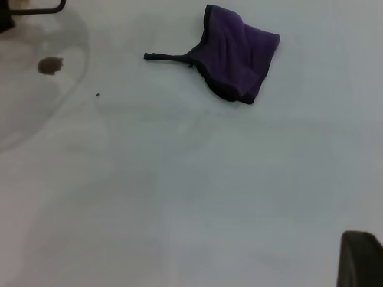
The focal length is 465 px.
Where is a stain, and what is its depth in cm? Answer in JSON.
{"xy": [51, 64], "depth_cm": 61.7}
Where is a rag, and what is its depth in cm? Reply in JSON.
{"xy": [236, 55], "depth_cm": 61.0}
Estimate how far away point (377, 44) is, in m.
0.632
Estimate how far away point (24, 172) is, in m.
0.533
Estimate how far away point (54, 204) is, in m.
0.512
